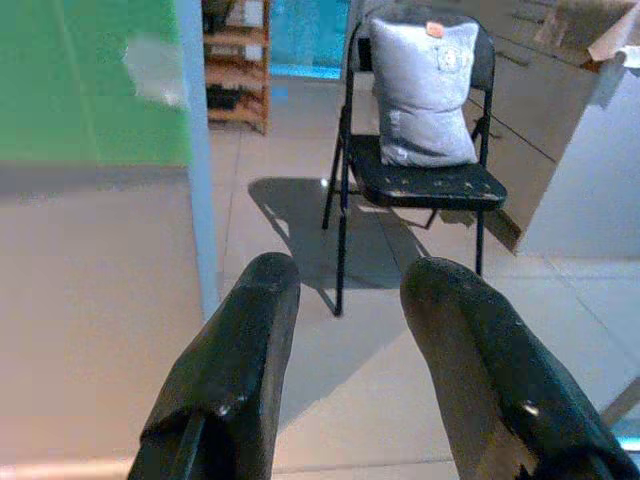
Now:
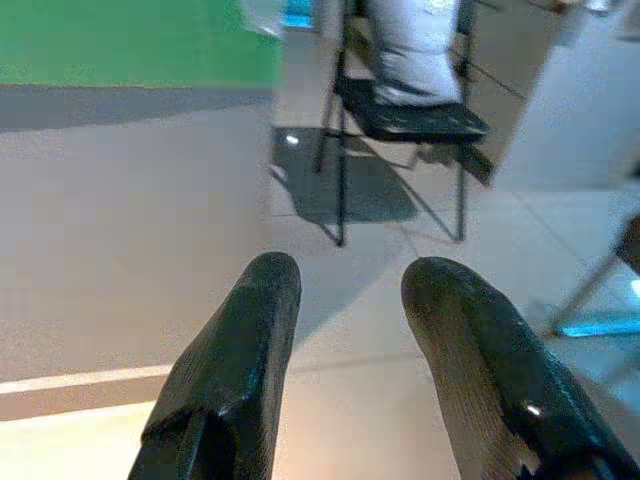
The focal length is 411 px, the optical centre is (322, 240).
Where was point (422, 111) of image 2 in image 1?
[432, 172]
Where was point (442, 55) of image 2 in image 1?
[455, 113]
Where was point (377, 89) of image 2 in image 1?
[382, 147]
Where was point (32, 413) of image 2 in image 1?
out of view
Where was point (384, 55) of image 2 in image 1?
[389, 112]
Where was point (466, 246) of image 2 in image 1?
hidden
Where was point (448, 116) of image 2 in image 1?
[461, 179]
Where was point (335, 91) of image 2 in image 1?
[340, 145]
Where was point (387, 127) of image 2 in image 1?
[388, 190]
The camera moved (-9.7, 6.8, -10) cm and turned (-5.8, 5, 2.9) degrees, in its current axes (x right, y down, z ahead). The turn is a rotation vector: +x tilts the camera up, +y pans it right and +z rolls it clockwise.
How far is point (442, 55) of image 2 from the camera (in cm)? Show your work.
Match in image 1: (455, 113)
Lens distortion: small
Without the rotation = (455, 113) rotated by (5.8, -5, -2.9) degrees = (413, 64)
Shift in x = 413 - 442 = -29 px
Pixels from centre = 413 - 322 = 91 px
Depth = (focal length × move right - pixels from centre × move ahead) / shift = (411 × (-9.7) - 91 × (-10)) / (-29) = (-3986.7 - (-910)) / (-29) = -3076.7 / (-29) = 106.1 cm
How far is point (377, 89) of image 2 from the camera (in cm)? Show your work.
Match in image 1: (382, 147)
Lens distortion: small
Without the rotation = (382, 147) rotated by (5.8, -5, -2.9) degrees = (341, 101)
Shift in x = 341 - 377 = -36 px
Pixels from centre = 341 - 322 = 19 px
Depth = (focal length × move right - pixels from centre × move ahead) / shift = (411 × (-9.7) - 19 × (-10)) / (-36) = (-3986.7 - (-190)) / (-36) = -3796.7 / (-36) = 105.5 cm
